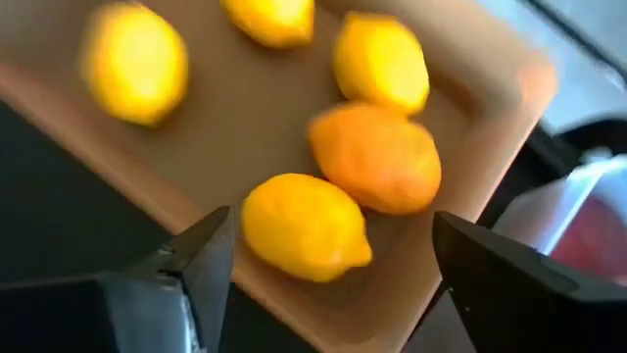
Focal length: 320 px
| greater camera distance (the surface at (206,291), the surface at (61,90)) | The surface at (61,90). |
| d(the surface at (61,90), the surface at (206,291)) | 8.0 inches. |
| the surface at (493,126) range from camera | 7.2 inches. |
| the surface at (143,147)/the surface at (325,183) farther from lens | The surface at (143,147). |
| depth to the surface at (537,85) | 6.8 inches. |
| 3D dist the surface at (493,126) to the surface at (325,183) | 4.1 inches. |
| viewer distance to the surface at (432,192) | 6.7 inches. |
